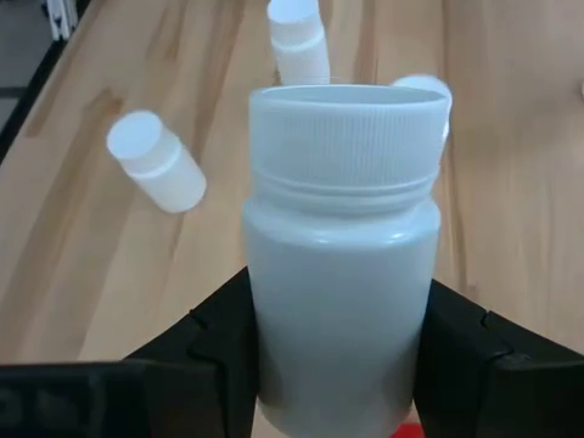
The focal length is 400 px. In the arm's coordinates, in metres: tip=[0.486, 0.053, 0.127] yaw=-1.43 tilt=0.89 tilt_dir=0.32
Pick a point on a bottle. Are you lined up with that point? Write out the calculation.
Bottle: pixel (342, 248)
Going straight down, the gripper lands at: (337, 282)
Error right in the picture ≈ 0.006 m
Error up in the picture ≈ -0.013 m (as if seen from straight overhead; perspective puts the point's pixel above the landing spot)
Picture right, in the arm's axes = (cos(yaw), sin(yaw)) = (cos(-1.43), sin(-1.43)) = (0.140, -0.990)
Picture up, in the arm's axes = (-sin(yaw), cos(yaw)) = (0.990, 0.140)
Move = error right × picture right + error up × picture up = 0.006 × (0.140, -0.990) + (-0.013) × (0.990, 0.140) = (-0.012, -0.008) m
New position = tip + move = (0.486, 0.053) + (-0.012, -0.008) = (0.474, 0.045) m
Distance to move = √((-0.012)² + (-0.008)²) = 0.014 m
Lined up (within 0.02 m)? 0.014 < 0.02, so yes
